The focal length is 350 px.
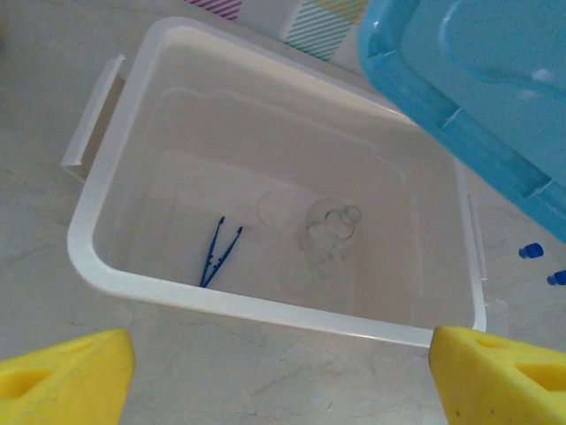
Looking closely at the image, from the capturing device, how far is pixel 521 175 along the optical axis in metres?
0.236

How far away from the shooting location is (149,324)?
0.350 m

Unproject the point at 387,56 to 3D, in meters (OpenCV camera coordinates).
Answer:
(0.080, -0.115, 0.253)

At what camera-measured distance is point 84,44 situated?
44.2 centimetres

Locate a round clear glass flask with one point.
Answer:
(336, 226)

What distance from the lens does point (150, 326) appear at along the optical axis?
0.351 meters

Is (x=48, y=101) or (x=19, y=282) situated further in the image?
(x=48, y=101)

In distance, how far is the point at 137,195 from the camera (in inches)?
14.17

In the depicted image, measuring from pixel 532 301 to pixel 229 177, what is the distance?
55.0cm

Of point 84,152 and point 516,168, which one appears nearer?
point 84,152

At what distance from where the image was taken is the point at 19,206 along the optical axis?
0.345 m

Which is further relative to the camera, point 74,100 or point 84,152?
point 74,100

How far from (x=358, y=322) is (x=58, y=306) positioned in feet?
0.909

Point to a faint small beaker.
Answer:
(275, 208)

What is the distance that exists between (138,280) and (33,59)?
367mm

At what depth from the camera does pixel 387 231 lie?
17.10 inches

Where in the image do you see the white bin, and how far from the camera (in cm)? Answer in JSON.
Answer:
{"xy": [266, 310], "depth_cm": 22.6}

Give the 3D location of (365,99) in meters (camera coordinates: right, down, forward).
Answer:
(0.087, -0.113, 0.344)

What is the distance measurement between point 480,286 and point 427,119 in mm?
166

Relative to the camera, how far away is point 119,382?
8.6 centimetres
